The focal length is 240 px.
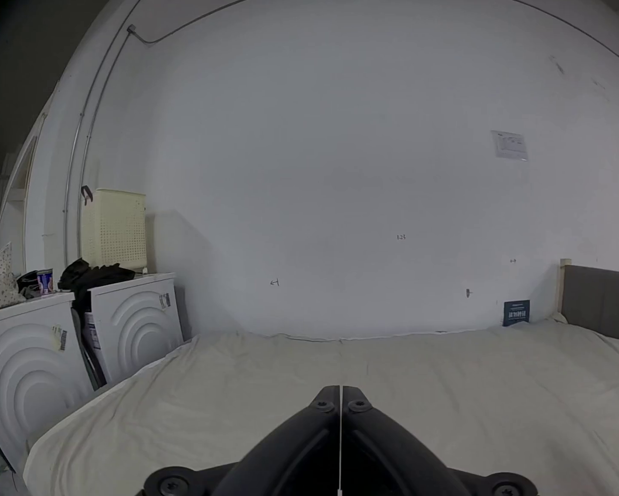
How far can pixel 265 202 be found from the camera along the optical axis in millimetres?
1250

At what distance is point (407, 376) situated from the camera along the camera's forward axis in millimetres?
629

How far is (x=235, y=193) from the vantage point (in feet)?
4.246

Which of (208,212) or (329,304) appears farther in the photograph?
(208,212)

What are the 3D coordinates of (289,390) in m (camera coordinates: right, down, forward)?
(-0.069, 0.407, 0.622)

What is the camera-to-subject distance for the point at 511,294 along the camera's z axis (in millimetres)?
933

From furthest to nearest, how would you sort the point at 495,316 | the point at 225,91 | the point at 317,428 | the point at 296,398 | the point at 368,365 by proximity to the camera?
the point at 225,91
the point at 495,316
the point at 368,365
the point at 296,398
the point at 317,428

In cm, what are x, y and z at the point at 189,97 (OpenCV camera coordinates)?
(-86.9, -107.0, 140.7)

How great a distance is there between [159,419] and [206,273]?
946 mm

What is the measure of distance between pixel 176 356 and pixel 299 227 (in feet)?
2.687

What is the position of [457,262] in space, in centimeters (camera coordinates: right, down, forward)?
(69.9, 5.3, 101.6)

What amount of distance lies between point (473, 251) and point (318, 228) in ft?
2.530

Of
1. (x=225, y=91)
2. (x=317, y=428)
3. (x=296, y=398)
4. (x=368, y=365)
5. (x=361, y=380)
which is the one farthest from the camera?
(x=225, y=91)

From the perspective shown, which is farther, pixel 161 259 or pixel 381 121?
pixel 161 259

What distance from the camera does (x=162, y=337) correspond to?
42.83 inches

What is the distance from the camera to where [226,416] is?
49.9 centimetres

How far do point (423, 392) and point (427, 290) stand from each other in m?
0.616

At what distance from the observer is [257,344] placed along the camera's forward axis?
100.0 centimetres

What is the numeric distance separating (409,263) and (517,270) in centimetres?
60.2

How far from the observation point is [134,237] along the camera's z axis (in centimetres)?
122.8

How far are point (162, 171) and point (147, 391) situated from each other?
4.485 ft

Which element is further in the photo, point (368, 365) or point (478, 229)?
point (478, 229)

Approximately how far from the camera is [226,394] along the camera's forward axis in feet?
1.979
